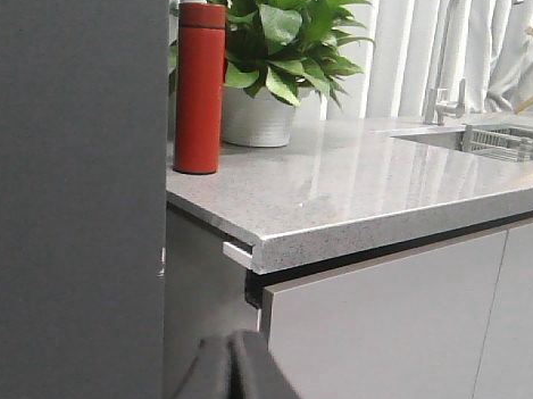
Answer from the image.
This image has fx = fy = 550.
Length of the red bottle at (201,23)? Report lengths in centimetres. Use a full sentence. Based on the photo, the length of the red bottle at (201,23) is estimated at 24 centimetres.
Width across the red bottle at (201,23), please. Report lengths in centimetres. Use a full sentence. For the red bottle at (201,23), the width is 6 centimetres.
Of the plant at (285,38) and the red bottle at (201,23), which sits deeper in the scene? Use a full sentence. Of the plant at (285,38) and the red bottle at (201,23), the one with the larger depth is the plant.
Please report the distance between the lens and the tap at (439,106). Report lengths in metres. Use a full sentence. From where the picture was taken, the tap at (439,106) is about 1.57 metres away.
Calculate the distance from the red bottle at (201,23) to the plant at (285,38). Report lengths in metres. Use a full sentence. The distance from the red bottle at (201,23) to the plant at (285,38) is 0.22 metres.
